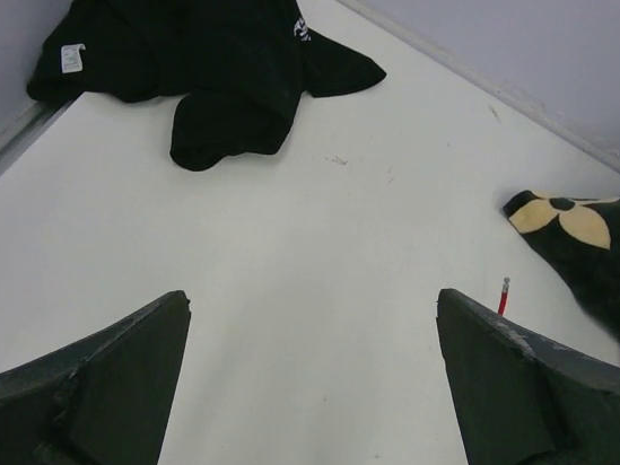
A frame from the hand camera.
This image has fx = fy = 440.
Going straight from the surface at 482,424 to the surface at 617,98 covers 27.0 inches.
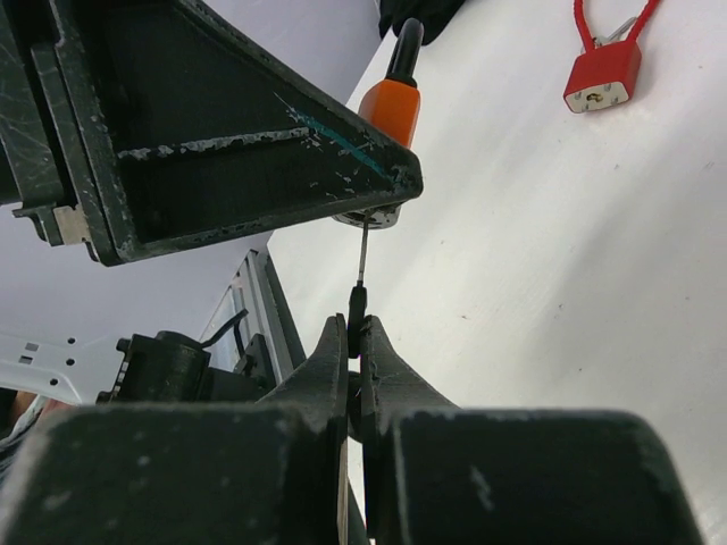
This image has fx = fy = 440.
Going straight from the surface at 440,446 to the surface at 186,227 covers 3.8 inches.
